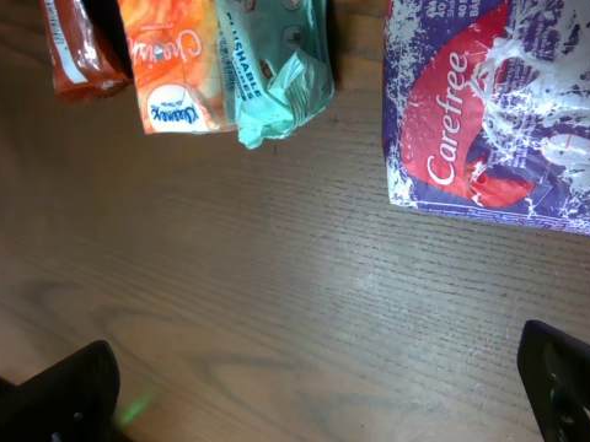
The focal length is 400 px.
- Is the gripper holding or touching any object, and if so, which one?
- The gripper does not appear to be holding anything.
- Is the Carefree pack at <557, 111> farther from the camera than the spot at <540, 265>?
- no
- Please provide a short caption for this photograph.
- Packaged items on a wooden surface
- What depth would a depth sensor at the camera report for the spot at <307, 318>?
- 9.8 inches, roughly.
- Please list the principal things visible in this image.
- Purple Carefree pack, orange pack, teal packet, reddish-brown packet, wooden surface, black gripper fingers
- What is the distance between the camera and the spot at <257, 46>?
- That's 6.1 inches.
